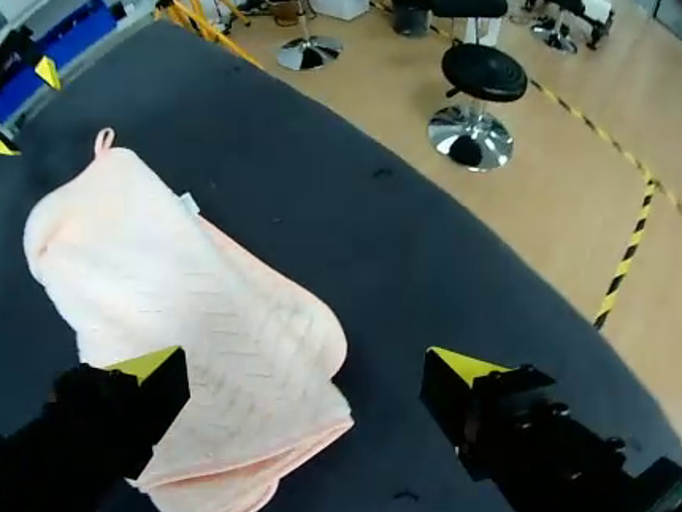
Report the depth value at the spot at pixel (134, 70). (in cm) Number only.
47.8
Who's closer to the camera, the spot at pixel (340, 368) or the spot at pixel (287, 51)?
spot at pixel (340, 368)
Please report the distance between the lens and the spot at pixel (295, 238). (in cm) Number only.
28.7
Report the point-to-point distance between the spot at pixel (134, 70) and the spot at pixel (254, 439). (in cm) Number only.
65.3
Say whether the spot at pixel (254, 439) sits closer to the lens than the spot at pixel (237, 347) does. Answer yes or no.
Yes.
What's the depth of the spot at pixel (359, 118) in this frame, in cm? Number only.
135.2
